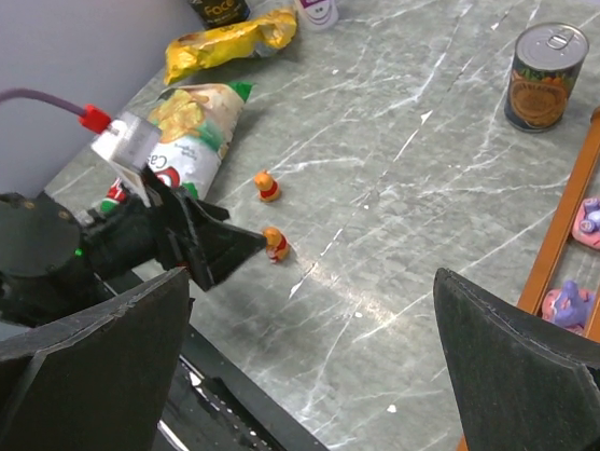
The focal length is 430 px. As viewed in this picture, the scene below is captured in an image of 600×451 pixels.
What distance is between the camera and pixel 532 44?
459mm

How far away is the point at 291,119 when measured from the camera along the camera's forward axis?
659 millimetres

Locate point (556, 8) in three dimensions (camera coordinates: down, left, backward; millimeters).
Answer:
(-326, -385, -606)

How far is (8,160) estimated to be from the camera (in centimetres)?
72.5

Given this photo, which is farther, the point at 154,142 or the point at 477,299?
the point at 154,142

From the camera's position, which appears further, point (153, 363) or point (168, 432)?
point (168, 432)

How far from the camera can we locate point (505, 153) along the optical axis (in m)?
0.525

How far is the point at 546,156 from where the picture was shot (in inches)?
19.96

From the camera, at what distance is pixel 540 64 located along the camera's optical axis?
444 mm

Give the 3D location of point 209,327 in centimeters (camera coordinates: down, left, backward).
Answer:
(12.9, 11.4, -54.2)

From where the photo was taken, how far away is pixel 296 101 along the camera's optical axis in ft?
2.205

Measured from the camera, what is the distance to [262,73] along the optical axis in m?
0.726

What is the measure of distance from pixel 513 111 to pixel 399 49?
0.224 m

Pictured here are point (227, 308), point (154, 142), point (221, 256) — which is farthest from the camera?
point (227, 308)

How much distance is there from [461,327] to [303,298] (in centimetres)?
41.3

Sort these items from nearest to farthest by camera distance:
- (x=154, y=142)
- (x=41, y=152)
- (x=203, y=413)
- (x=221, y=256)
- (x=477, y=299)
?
(x=477, y=299) < (x=154, y=142) < (x=221, y=256) < (x=203, y=413) < (x=41, y=152)

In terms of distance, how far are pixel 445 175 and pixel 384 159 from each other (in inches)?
3.40

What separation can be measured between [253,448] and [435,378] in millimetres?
211

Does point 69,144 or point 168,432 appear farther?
point 69,144

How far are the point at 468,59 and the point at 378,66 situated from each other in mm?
134

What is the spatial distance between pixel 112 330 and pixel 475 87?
608 mm

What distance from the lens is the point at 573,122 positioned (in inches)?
20.34

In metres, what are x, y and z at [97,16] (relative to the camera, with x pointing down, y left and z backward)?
(-0.347, 0.337, -0.721)
